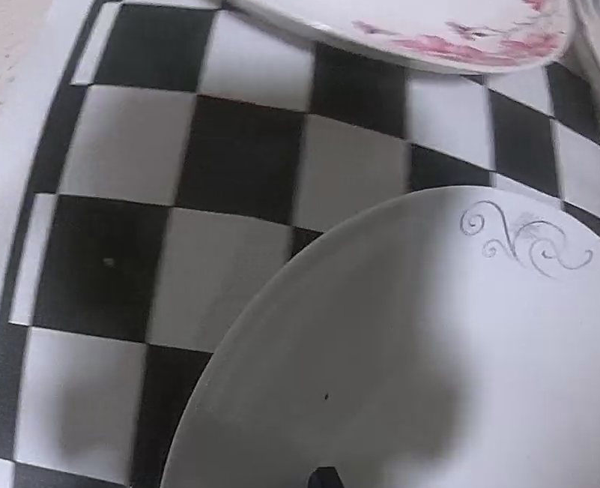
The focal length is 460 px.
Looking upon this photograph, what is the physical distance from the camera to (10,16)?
174 millimetres

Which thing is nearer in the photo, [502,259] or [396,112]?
[502,259]

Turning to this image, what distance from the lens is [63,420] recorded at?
0.137 metres

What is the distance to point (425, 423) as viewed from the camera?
146 millimetres

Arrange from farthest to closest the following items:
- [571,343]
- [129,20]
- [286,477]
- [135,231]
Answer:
[129,20] → [135,231] → [571,343] → [286,477]

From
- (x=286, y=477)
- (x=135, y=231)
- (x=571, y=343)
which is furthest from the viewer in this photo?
(x=135, y=231)

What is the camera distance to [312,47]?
197mm

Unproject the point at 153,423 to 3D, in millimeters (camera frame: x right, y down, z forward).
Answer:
(-50, 60, 143)

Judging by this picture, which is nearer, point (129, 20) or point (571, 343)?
point (571, 343)

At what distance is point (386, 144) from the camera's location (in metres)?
0.193

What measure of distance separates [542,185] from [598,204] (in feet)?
0.146

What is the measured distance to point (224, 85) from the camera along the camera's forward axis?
0.598 ft

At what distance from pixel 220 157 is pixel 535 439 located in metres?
0.161

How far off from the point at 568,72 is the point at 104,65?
0.845 ft

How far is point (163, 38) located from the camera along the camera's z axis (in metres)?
0.183

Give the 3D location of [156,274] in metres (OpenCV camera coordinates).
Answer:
(-0.051, 0.010, 0.157)

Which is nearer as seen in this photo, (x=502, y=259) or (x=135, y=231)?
(x=502, y=259)

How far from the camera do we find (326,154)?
18.4cm

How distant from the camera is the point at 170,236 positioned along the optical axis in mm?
162

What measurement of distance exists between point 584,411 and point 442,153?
12.2 centimetres

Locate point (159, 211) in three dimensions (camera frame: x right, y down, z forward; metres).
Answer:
(-0.050, -0.013, 0.164)

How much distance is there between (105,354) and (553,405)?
16.7 centimetres

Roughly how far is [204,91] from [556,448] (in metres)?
0.198
